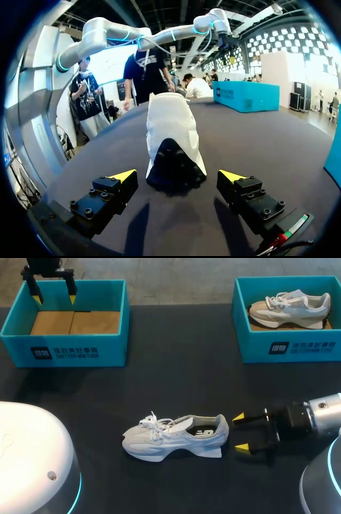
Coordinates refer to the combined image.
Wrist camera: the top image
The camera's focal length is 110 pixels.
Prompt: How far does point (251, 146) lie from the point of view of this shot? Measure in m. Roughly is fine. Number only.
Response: 0.21

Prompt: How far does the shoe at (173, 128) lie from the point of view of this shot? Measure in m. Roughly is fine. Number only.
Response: 0.12

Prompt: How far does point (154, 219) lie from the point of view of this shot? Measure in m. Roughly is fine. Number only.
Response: 0.10

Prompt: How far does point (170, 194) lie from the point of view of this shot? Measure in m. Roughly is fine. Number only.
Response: 0.14

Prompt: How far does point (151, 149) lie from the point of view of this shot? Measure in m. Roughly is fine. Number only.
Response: 0.13

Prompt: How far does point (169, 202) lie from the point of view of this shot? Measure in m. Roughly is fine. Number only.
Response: 0.12

